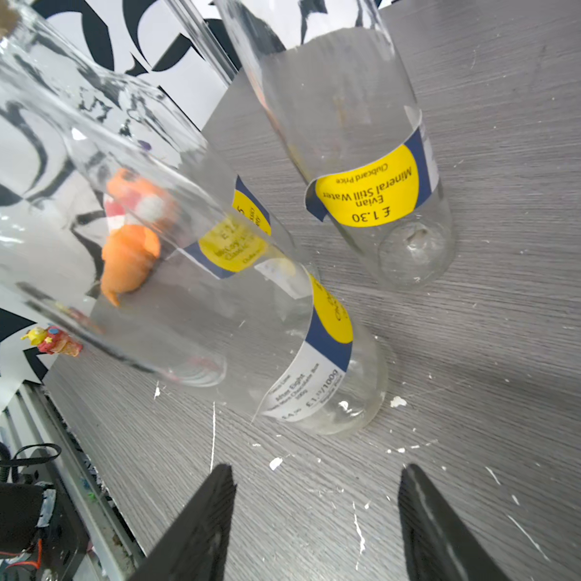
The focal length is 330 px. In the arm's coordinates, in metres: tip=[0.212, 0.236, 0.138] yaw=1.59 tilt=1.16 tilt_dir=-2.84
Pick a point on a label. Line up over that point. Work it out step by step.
Label: at (301, 377)
Where the gripper would land: (443, 508)
Error right in the image: about -0.026 m
Error up in the image: about 0.042 m
Image right, in the arm's axes = (cos(yaw), sin(yaw)) = (cos(1.59), sin(1.59)) = (-0.019, 1.000)
Image up, in the arm's axes = (-sin(yaw), cos(yaw)) = (-1.000, -0.019)
Move = error right * image right + error up * image up = -0.026 * (-0.019, 1.000) + 0.042 * (-1.000, -0.019) = (-0.042, -0.027) m
Goal = tip + move = (0.212, 0.236) + (-0.042, -0.027) = (0.170, 0.209) m
Distance to move = sqrt((-0.042)^2 + (-0.027)^2) = 0.050 m
Lined up already (within 0.02 m)? 0.050 >= 0.02, so no
